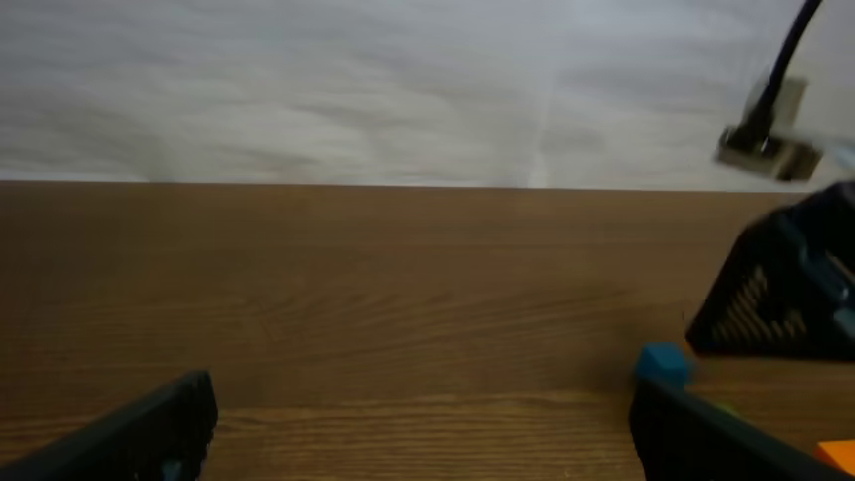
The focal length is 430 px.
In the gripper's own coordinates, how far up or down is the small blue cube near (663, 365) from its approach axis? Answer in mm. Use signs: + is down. 150
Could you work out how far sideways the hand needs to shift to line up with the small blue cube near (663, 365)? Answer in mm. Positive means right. 170
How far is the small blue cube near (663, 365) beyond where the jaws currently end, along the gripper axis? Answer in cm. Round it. 18
